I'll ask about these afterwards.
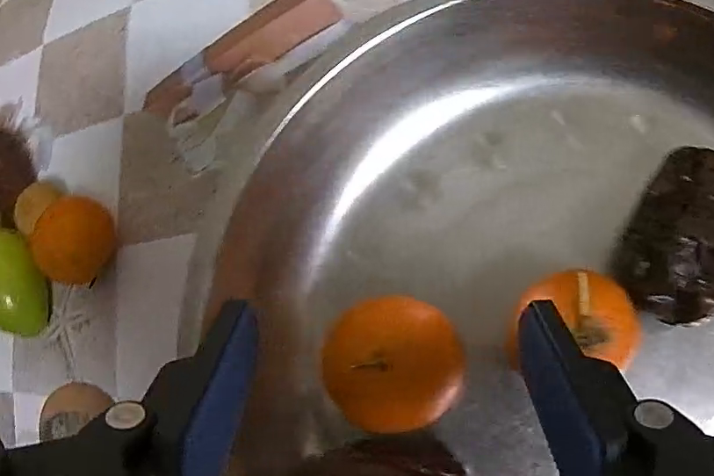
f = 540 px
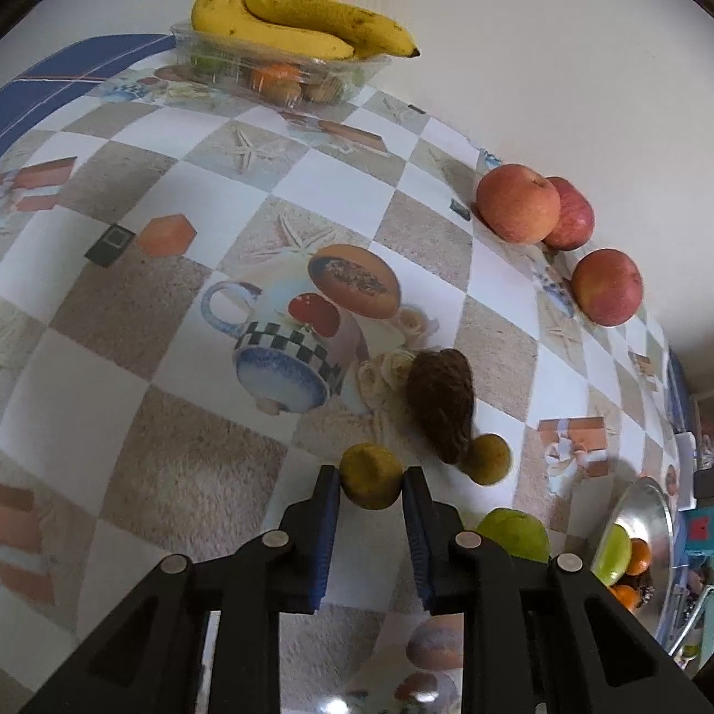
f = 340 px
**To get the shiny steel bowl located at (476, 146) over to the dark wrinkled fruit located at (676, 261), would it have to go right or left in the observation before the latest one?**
Right.

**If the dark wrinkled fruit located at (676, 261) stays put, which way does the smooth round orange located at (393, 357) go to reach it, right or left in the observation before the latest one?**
Right.

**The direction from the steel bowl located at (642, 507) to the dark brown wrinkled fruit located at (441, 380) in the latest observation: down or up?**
Up.

